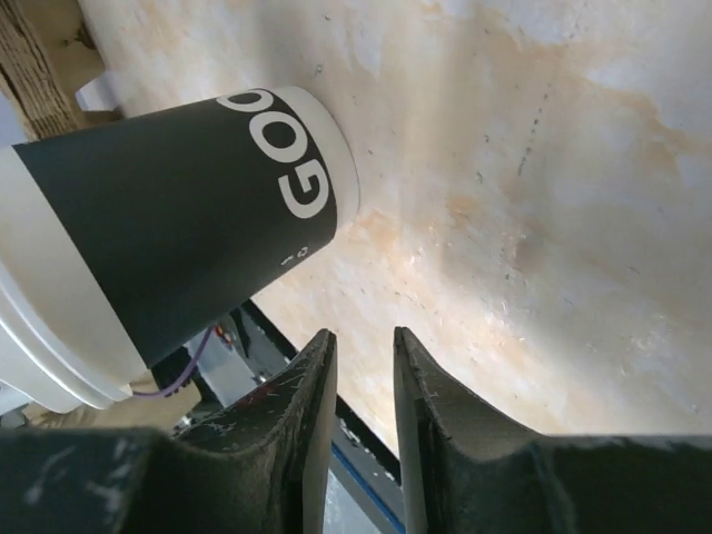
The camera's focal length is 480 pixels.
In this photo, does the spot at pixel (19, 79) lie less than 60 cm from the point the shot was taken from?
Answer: yes
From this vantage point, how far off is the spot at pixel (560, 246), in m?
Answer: 0.117 m
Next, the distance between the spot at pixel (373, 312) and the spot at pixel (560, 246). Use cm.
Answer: 11.8 cm
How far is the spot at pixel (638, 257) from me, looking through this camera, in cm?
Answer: 10.2 cm
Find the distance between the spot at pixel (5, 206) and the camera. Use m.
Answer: 0.117 m
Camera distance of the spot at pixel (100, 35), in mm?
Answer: 384 mm
